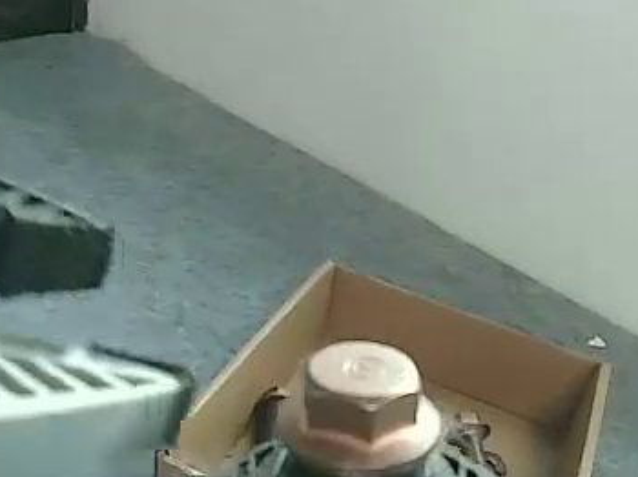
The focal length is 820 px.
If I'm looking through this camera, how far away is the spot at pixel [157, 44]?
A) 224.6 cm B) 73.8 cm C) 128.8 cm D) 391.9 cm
B

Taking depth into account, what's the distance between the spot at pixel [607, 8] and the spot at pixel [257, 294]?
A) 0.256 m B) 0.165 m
A

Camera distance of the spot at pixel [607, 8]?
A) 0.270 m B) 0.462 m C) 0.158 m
B

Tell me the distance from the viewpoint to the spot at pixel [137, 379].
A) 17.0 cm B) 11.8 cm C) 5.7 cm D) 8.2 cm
B

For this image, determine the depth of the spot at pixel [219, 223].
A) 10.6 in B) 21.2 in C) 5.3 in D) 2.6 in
B

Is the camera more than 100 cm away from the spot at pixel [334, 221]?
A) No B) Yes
A

